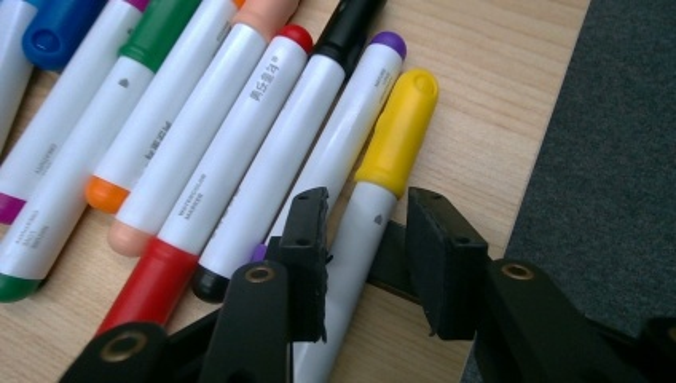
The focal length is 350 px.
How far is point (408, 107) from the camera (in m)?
0.12
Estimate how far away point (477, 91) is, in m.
0.14
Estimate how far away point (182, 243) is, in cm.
11.5
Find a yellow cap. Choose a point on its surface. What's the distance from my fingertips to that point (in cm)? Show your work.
Where the fingertips would meet: pixel (364, 211), depth ≈ 11.2 cm
Yellow cap: pixel (383, 171), depth ≈ 11.5 cm
Forward = object depth - fingertip depth = 11.5 - 11.2 = 0.3 cm
Right of the fingertips ≈ 0.6 cm
Down from the fingertips ≈ -1.3 cm
Total distance = √(forward² + right² + down²) = √(0.3² + 0.6² + (-1.3)²) = 1.5 cm
